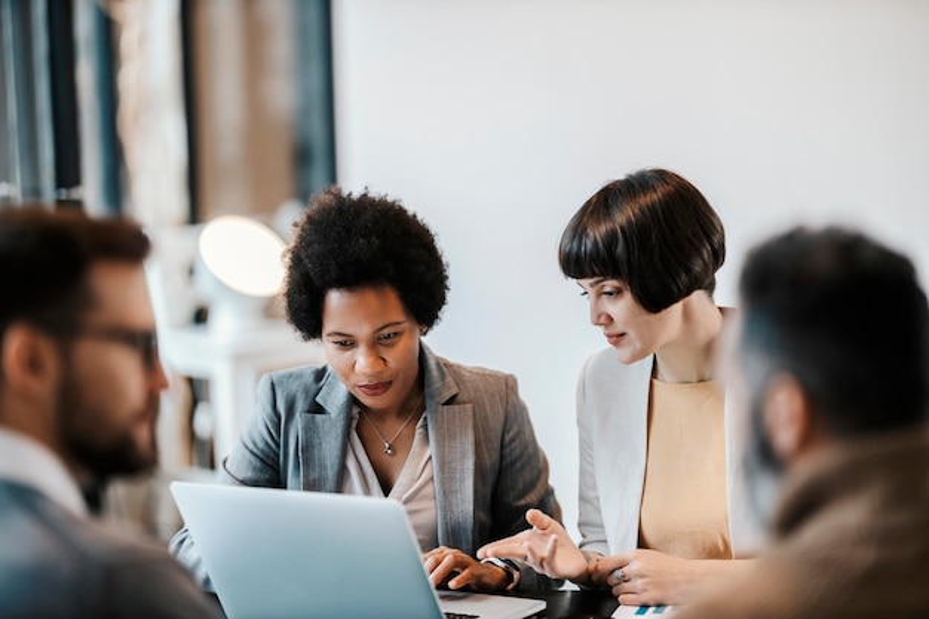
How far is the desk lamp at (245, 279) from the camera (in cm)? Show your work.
Edges: (227, 215), (227, 333)
Real size ~ 36.3 cm
Size in pixels = 333 - 215 = 118 px
Focal length ~ 1210 px
Distance from the camera = focal length * real size / size in pixels = 1210 * 36.3 / 118 = 372.2 cm
